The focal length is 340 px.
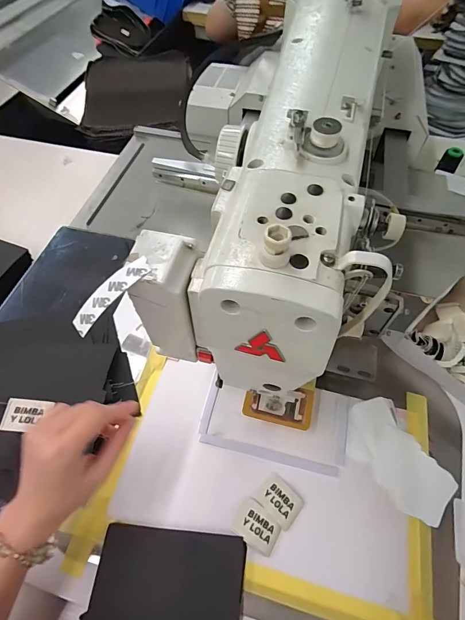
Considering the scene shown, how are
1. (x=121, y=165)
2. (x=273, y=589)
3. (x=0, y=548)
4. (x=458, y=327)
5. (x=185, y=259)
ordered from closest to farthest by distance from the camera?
(x=185, y=259)
(x=0, y=548)
(x=273, y=589)
(x=458, y=327)
(x=121, y=165)

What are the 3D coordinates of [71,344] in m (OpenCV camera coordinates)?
(-0.219, 0.047, 0.468)

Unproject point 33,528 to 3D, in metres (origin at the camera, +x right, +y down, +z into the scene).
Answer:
(-0.165, 0.181, 0.286)

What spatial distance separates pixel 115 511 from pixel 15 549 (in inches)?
4.25

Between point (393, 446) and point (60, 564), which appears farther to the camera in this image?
point (393, 446)

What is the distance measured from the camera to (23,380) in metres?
0.407

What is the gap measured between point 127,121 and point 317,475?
867 millimetres

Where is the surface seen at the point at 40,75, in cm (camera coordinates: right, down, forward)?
(-72.1, -88.0, 129.4)

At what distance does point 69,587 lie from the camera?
1.104 feet

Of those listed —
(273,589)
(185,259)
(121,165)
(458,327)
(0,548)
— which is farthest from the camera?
(121,165)

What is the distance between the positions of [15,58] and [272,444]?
5.289ft

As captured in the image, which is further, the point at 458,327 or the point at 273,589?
the point at 458,327

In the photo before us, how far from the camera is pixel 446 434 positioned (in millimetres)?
416

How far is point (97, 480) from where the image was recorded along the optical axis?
30.2 cm

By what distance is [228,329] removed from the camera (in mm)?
250

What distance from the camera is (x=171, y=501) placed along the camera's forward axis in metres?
0.379

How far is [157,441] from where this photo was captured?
0.410 meters

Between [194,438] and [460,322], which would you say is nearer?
[194,438]

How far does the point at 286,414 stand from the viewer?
42.8cm

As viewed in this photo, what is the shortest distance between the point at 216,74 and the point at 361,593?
94.9 cm

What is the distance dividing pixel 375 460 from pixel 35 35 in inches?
70.48

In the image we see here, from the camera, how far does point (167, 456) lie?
0.402 meters

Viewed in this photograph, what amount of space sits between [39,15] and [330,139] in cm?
168.7
